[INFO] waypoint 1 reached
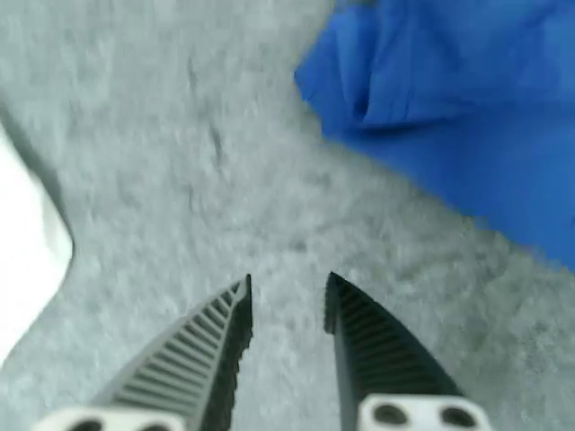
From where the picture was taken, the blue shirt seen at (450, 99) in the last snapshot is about 19.6 centimetres away.
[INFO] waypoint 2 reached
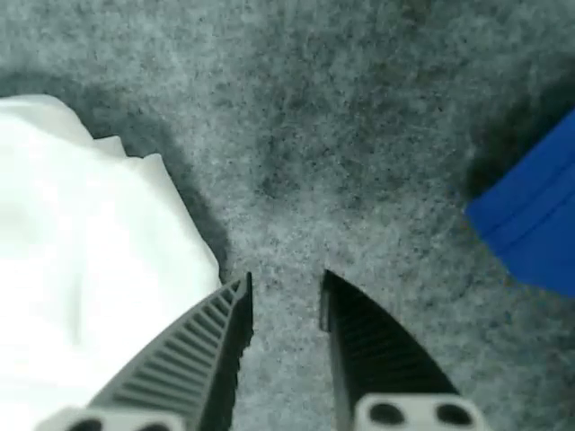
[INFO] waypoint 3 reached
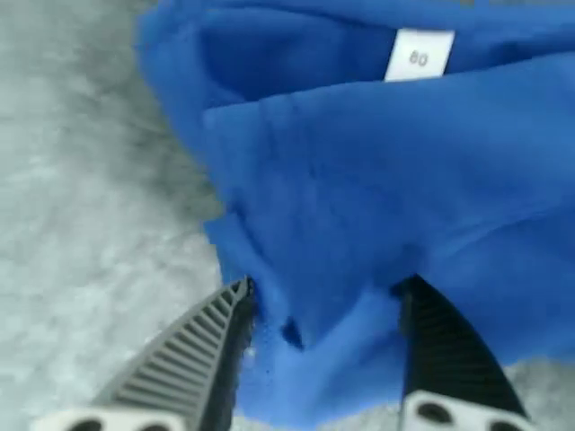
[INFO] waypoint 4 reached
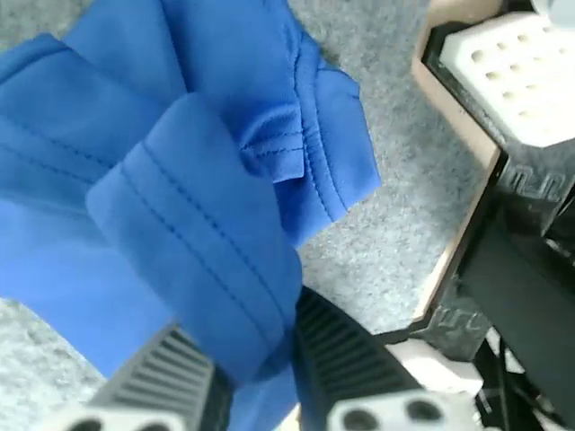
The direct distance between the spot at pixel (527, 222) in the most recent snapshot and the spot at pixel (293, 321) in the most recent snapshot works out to 14.8 centimetres.
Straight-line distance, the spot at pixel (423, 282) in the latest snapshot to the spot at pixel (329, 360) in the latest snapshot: 14.1 centimetres.
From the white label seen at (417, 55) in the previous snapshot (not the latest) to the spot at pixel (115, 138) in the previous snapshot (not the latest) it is 8.8 centimetres.
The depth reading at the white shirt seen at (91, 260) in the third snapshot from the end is 13.7 centimetres.
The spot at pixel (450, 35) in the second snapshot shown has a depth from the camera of 12.8 centimetres.
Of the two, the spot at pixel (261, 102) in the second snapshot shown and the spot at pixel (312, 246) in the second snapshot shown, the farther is the spot at pixel (312, 246) in the second snapshot shown.
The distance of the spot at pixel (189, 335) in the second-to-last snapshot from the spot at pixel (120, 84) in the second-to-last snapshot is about 7.1 centimetres.
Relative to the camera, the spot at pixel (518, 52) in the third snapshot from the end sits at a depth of 13.0 centimetres.
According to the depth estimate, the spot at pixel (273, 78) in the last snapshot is 14.7 centimetres from the camera.
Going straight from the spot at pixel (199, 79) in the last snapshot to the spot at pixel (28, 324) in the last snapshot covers 17.2 centimetres.
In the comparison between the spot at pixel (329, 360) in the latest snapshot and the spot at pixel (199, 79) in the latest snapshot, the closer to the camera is the spot at pixel (329, 360) in the latest snapshot.
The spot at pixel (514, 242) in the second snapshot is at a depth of 12.9 centimetres.
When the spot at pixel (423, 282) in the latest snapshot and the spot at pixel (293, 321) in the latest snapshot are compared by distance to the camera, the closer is the spot at pixel (293, 321) in the latest snapshot.
